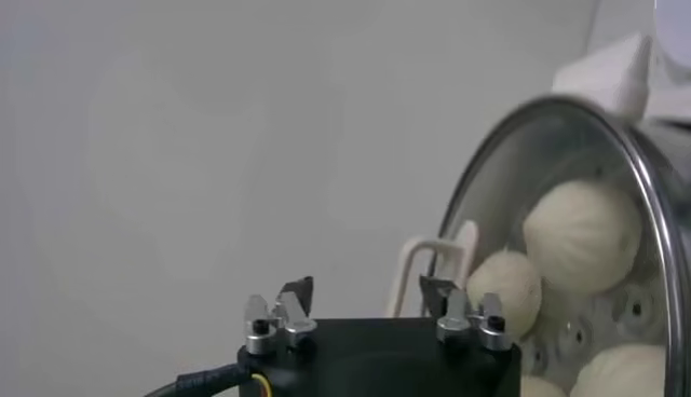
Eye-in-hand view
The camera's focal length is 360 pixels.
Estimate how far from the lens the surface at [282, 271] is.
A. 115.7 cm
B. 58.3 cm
B
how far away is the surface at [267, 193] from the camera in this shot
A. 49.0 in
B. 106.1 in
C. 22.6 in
C
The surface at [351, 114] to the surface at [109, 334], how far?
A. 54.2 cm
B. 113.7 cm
A
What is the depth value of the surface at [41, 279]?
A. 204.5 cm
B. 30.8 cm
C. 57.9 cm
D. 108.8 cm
C
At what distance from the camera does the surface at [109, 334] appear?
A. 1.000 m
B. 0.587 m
B
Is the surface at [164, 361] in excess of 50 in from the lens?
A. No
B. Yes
A
